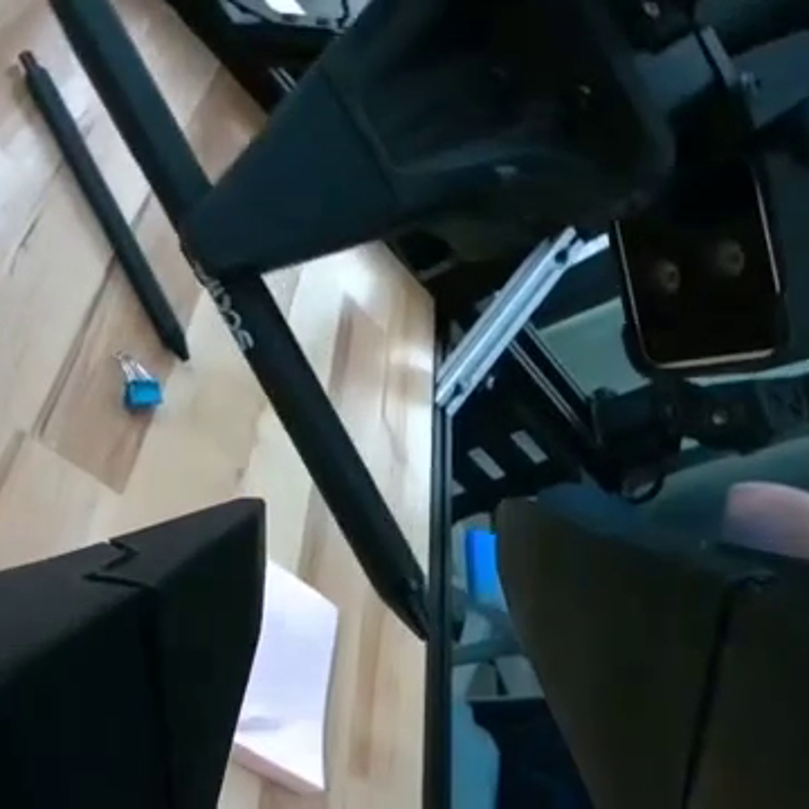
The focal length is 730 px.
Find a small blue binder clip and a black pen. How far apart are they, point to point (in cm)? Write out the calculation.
Small blue binder clip: pixel (138, 383), depth ~ 27.6 cm
Black pen: pixel (55, 111), depth ~ 30.1 cm
Difference in the image plane ~ 12.2 cm
Depth difference = 30.1 - 27.6 = 2.5 cm
Total distance = sqrt(difference in the image plane**2 + depth difference**2) = sqrt(12.2**2 + 2.5**2) = 12.5 cm
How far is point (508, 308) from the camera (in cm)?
49.6
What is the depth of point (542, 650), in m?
0.094
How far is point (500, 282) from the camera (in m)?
0.522
